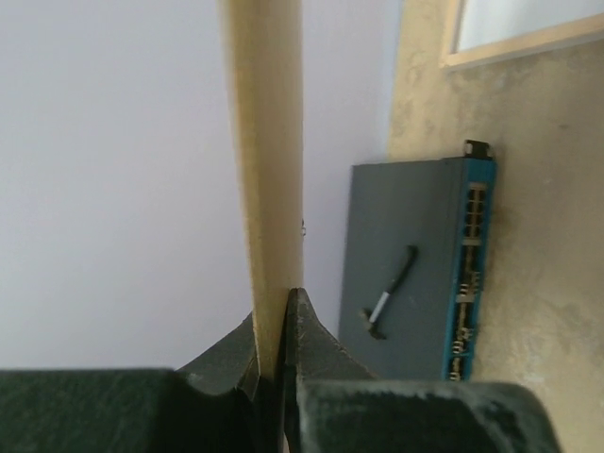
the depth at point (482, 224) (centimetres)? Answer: 46.3 centimetres
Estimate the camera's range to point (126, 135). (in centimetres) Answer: 60.2 centimetres
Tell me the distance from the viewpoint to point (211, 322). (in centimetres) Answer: 68.3 centimetres
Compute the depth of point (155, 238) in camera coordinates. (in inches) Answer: 25.1 inches
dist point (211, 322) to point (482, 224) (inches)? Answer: 17.8 inches
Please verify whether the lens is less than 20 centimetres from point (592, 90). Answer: no
